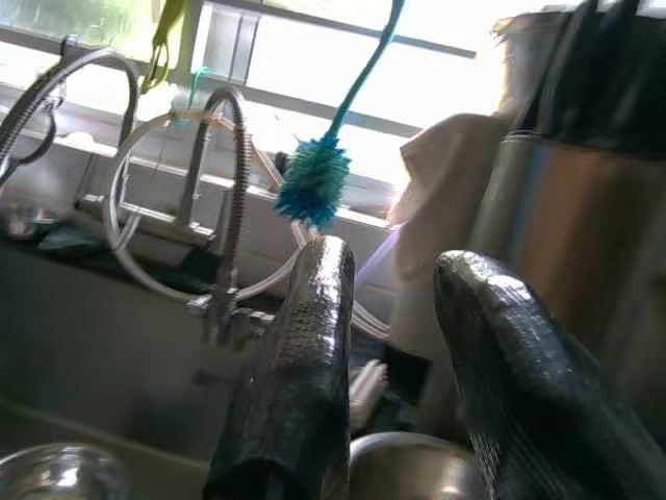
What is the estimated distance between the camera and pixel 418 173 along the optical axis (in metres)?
0.422

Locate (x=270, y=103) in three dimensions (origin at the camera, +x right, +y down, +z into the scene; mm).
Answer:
(-84, -182, 533)

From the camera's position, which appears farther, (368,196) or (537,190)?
(368,196)

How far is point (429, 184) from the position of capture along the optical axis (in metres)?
0.413

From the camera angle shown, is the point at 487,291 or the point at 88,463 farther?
the point at 88,463

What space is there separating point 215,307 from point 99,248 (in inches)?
9.40

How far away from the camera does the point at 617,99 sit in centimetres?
27.5

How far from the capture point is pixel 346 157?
38.1 cm

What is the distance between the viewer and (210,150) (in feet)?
1.718

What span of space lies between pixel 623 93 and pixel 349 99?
0.680 ft

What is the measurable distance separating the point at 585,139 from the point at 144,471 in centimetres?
56.2

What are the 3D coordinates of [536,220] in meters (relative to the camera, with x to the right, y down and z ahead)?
(0.132, -0.018, 0.278)

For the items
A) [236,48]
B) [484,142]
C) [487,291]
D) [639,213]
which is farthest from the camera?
[236,48]

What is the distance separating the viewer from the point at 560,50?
312 millimetres

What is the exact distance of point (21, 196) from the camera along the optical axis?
1.804 feet

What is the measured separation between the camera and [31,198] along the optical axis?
0.555 metres

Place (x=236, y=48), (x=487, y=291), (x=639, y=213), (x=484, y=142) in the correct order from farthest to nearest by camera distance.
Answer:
1. (x=236, y=48)
2. (x=484, y=142)
3. (x=639, y=213)
4. (x=487, y=291)

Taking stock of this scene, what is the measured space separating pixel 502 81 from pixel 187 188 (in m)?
0.360

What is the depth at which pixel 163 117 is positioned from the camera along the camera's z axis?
52.2cm

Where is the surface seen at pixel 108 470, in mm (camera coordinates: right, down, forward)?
(-247, 241, 454)

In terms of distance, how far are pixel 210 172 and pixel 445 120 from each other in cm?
29.0

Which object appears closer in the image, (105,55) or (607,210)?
(607,210)

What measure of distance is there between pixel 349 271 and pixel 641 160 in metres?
0.254
